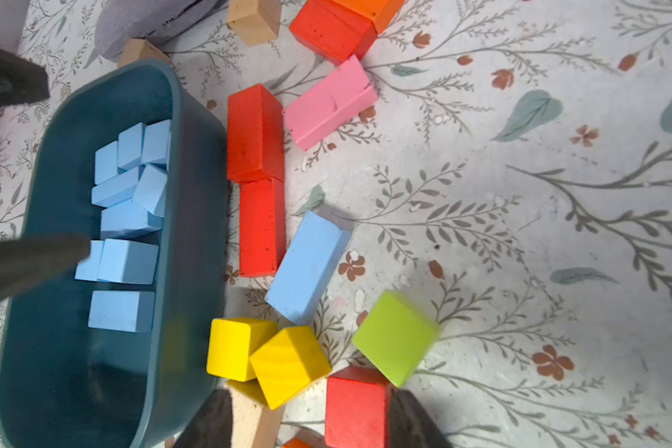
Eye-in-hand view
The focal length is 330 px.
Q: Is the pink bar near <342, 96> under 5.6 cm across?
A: Yes.
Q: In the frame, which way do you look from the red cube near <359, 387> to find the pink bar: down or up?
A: Up.
